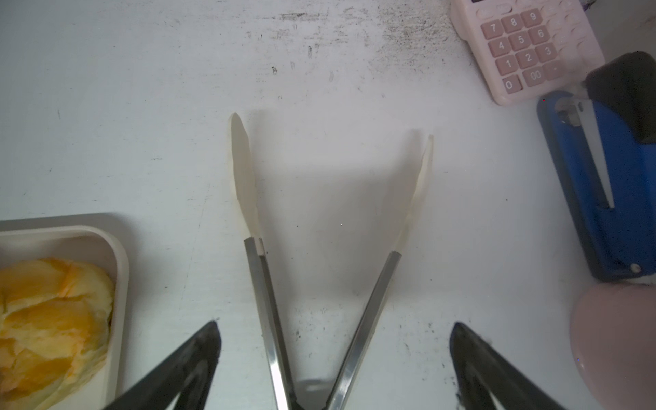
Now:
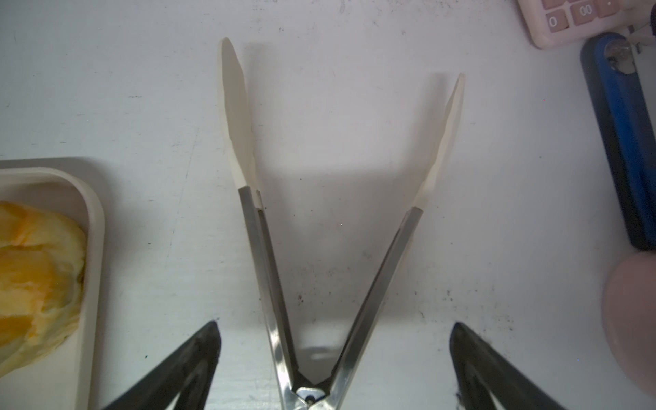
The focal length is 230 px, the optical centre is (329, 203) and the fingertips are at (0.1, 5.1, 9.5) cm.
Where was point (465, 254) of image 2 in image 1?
[443, 289]
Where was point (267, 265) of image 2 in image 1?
[268, 306]
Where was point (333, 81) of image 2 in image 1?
[324, 139]
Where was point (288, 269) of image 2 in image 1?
[287, 308]
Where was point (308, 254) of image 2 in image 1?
[304, 293]
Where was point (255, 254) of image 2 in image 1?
[257, 295]
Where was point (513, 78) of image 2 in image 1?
[479, 132]
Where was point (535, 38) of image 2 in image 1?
[495, 97]
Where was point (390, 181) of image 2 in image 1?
[374, 223]
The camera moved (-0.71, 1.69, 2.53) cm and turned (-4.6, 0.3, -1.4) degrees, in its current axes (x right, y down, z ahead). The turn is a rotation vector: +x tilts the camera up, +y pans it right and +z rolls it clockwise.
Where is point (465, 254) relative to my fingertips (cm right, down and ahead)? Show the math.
Same point in image 1: (443, 289)
Lens distortion: small
Without the rotation = (443, 289) rotated by (4.6, -0.3, 1.4) degrees = (437, 271)
Disparity in x = 437 - 465 = -28 px
Pixels from centre = 437 - 329 = 108 px
Depth = (focal length * move right - pixels from centre * move ahead) / disparity = (230 * (-0.71) - 108 * 2.53) / (-28) = (-163.3 - 273.24) / (-28) = -436.54 / (-28) = 15.6 cm
Right of the camera: about 9.2 cm
Down from the camera: about 3.2 cm
Offset = (right, down, depth) - fingertips = (9.2, 3.2, 15.6) - (0.1, 5.1, 9.5) = (9.1, -1.9, 6.1) cm
Is that point where the fingertips would close? no
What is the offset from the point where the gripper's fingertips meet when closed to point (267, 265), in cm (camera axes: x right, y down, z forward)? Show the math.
Same point in image 1: (268, 306)
Lens distortion: small, but non-square pixels can throw off triangulation
Depth by eye: about 13.6 cm
Right of the camera: about -3.7 cm
Down from the camera: about 3.4 cm
Offset = (right, down, depth) - fingertips = (-3.7, 3.4, 13.6) - (0.1, 5.1, 9.5) = (-3.8, -1.7, 4.1) cm
Is that point where the fingertips would close? no
